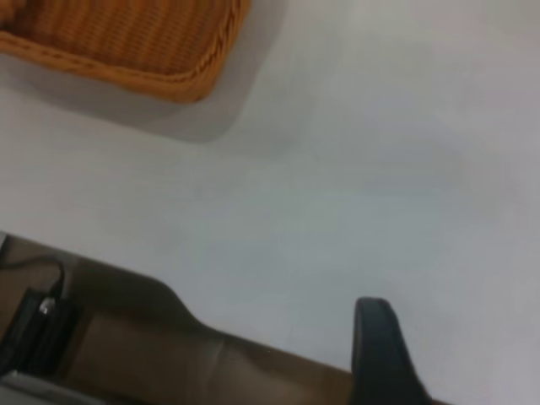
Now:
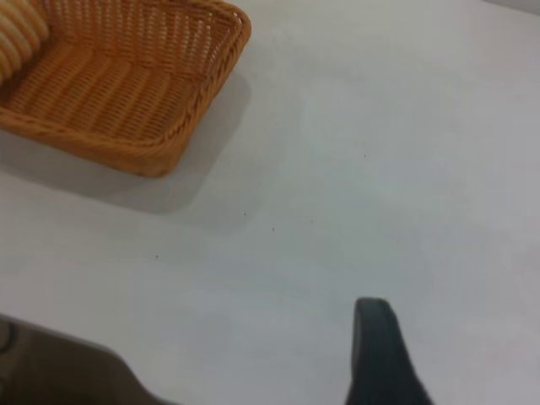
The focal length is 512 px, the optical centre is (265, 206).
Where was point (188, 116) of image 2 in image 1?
[220, 41]
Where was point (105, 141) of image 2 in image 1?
[135, 79]
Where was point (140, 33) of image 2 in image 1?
out of view
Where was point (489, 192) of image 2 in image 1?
out of view
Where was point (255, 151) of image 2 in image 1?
[295, 65]
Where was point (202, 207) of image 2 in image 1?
[243, 134]
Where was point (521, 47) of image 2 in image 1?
out of view
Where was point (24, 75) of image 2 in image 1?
[43, 1]
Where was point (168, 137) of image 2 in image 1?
[199, 69]
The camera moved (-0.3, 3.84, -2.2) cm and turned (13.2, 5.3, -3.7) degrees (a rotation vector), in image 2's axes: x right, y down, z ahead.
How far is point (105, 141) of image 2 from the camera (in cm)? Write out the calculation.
Same point in image 1: (135, 79)
Lens distortion: small
Without the rotation = (135, 79) rotated by (-13.2, -5.3, 3.7) degrees = (93, 188)
Parallax in y = 188 - 141 = 47 px
Pixels from centre = 188 - 206 = -18 px
Depth = (focal length × move down - pixels from centre × move ahead) / parallax = (512 × 3.84 - (-18) × (-2.2)) / 47 = (1966.08 - 39.6) / 47 = 1926.48 / 47 = 41.0 cm
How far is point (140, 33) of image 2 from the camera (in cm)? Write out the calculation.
Same point in image 1: out of view, so can't triangulate
Estimated depth ≈ 54.1 cm
